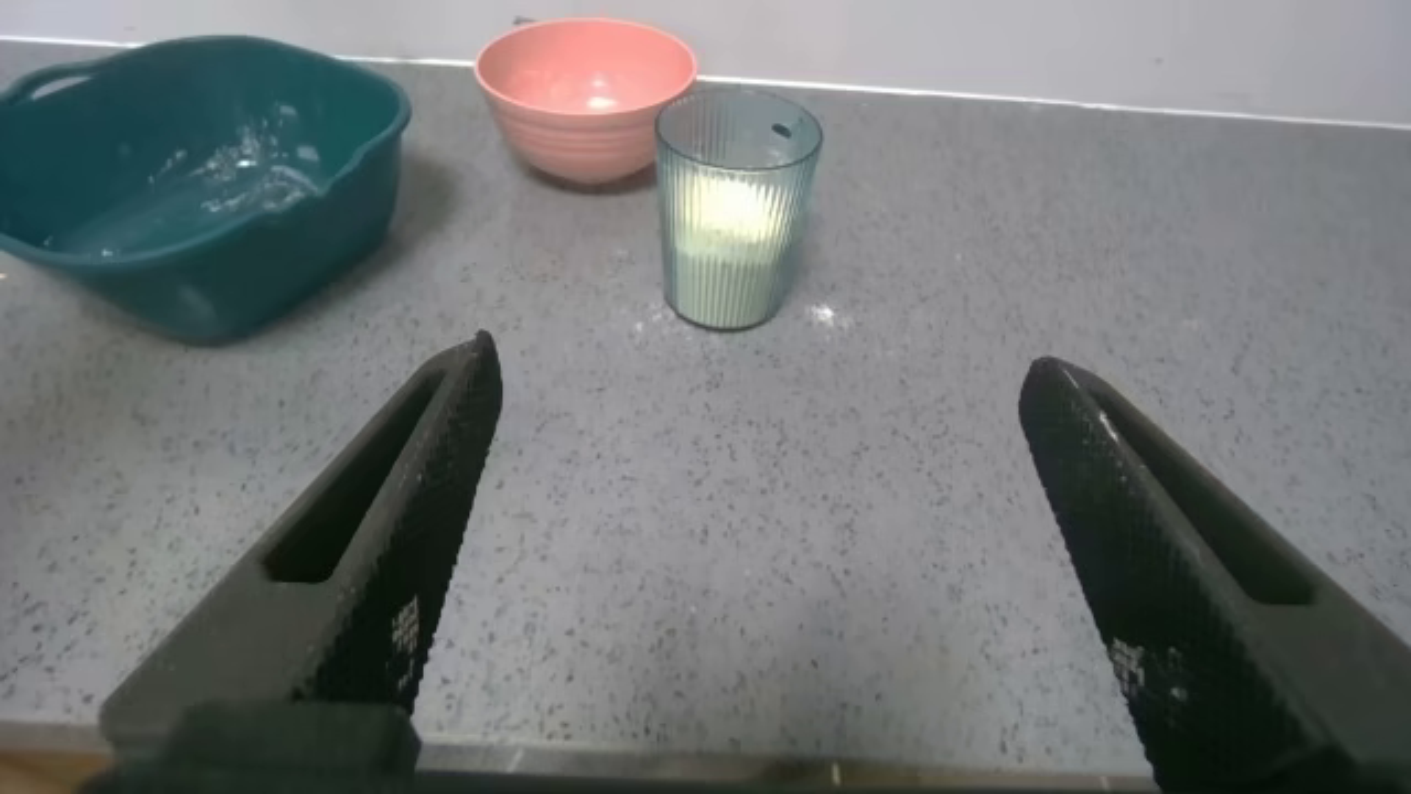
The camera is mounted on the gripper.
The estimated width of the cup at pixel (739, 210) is 7.6 centimetres.
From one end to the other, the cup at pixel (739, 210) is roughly 12.9 centimetres.
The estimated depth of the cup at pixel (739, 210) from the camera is 34.8 centimetres.
